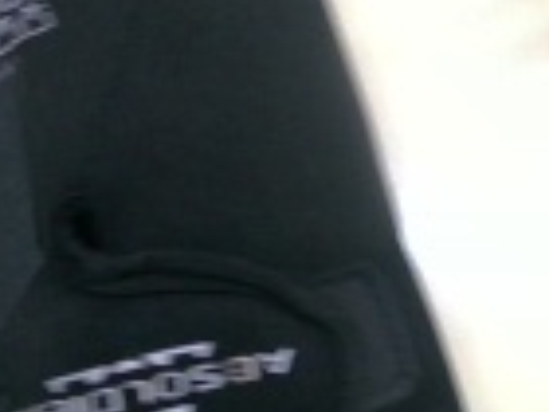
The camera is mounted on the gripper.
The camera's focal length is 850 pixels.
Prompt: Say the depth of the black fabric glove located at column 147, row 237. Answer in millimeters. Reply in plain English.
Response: The black fabric glove located at column 147, row 237 is at a depth of 154 mm.

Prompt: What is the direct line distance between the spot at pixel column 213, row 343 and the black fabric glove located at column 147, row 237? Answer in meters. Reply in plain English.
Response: A straight line from the spot at pixel column 213, row 343 to the black fabric glove located at column 147, row 237 would be 0.022 m long.

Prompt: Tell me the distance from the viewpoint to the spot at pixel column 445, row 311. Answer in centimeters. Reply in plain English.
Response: The distance between the lens and the spot at pixel column 445, row 311 is 18.1 cm.

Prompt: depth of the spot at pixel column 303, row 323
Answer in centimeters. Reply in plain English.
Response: The camera sees the spot at pixel column 303, row 323 at a depth of 14.9 cm.

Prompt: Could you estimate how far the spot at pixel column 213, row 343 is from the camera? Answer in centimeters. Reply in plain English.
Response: In camera coordinates, the spot at pixel column 213, row 343 has a depth of 14.8 cm.

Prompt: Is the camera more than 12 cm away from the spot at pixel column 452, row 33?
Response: yes

